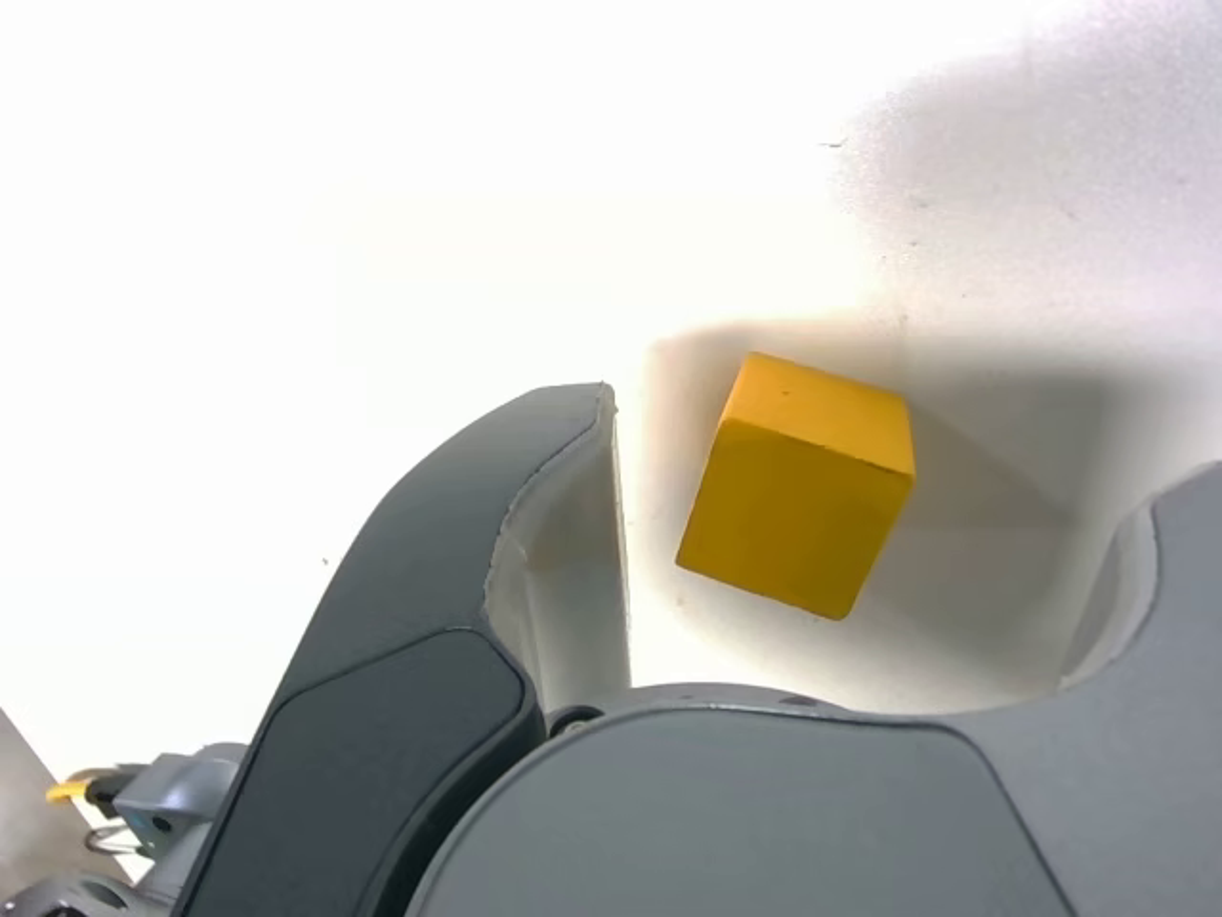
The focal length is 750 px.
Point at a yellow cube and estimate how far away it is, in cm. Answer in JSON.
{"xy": [808, 472], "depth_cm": 15.2}
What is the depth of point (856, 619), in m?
0.210
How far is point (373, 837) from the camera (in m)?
0.060
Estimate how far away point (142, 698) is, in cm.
35.0
